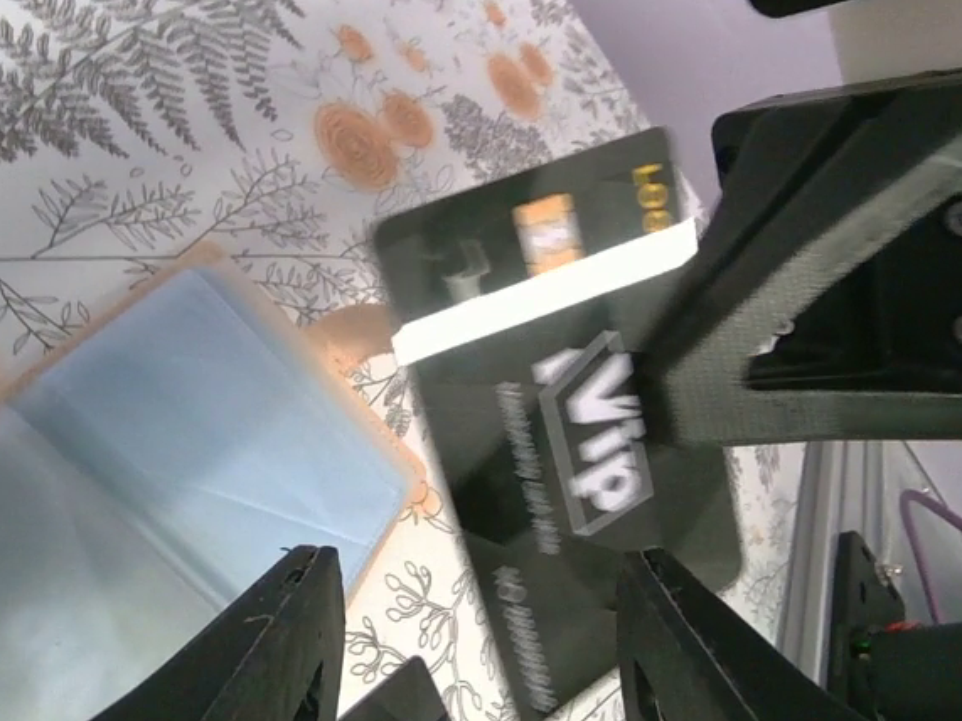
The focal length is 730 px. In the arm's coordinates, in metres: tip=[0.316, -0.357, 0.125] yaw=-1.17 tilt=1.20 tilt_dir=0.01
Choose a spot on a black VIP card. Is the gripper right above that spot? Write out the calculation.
Black VIP card: pixel (573, 494)
Going straight down, the gripper lands at: (137, 687)
Offset right in the image ≈ 0.014 m
Offset up in the image ≈ 0.015 m
Image right, in the arm's axes = (cos(yaw), sin(yaw)) = (cos(-1.17), sin(-1.17)) = (0.390, -0.921)
Image up, in the arm's axes = (-sin(yaw), cos(yaw)) = (0.921, 0.390)
Move = offset right × image right + offset up × image up = 0.014 × (0.390, -0.921) + 0.015 × (0.921, 0.390) = (0.019, -0.007) m
Goal = tip + move = (0.316, -0.357) + (0.019, -0.007) = (0.335, -0.364) m
Length of the move = √(0.019² + (-0.007)²) = 0.02025 m
Lined up (within 0.02 m)? 0.02025 ≥ 0.02, so no
